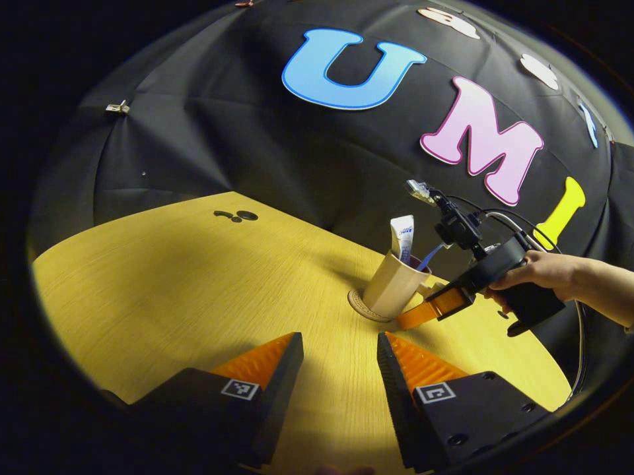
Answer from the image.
[INFO] depth at the spot at column 405, row 359: 97 mm
[INFO] the spot at column 405, row 380 observed depth: 77 mm
[INFO] the spot at column 289, row 163 depth estimate: 507 mm
[INFO] Euclidean the spot at column 297, row 89–the spot at column 323, row 187: 299 mm
[INFO] depth to the spot at column 323, row 187: 522 mm
[INFO] distance camera to the spot at column 273, row 133: 466 mm
[INFO] the spot at column 406, row 238 depth estimate: 278 mm
